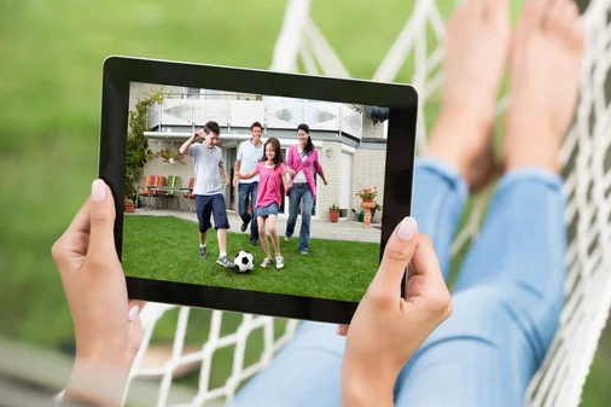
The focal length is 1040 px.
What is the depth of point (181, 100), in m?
0.797
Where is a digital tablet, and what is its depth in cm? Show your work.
Pixel: (254, 185)
Edges: (99, 163), (408, 207)
Size in pixels = sqrt((408 - 99)**2 + (207 - 163)**2) = 312 px
True size ~ 24.0 cm
Depth = focal length * true size / size in pixels = 1040 * 24.0 / 312 = 80.0 cm
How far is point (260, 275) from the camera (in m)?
0.799
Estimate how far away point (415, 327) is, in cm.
75.9
